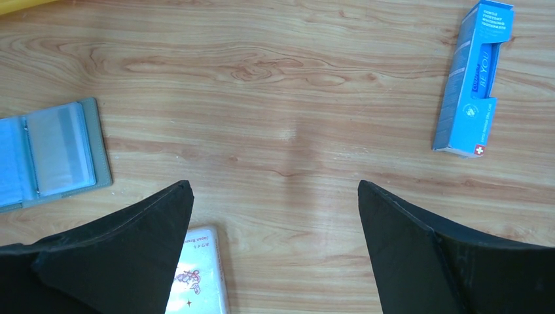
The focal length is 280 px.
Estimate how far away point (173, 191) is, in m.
0.125
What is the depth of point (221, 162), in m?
0.314
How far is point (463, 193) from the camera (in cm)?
30.8
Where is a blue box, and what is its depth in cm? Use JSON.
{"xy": [467, 112], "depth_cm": 28.3}
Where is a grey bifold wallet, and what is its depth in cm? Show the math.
Location: (54, 167)
Endpoints: (37, 110), (58, 199)
Size in the image = √((58 − 37)² + (199 − 110)²) = 91 px
Actual size ≈ 10.1 cm
Distance = focal length × actual size / size in the image = 280 × 10.1 / 91 = 31.1 cm
